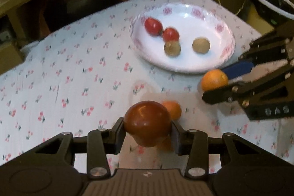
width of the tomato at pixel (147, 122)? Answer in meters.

approx. 0.039 m

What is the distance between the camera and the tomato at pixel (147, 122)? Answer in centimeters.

approx. 12.7 cm

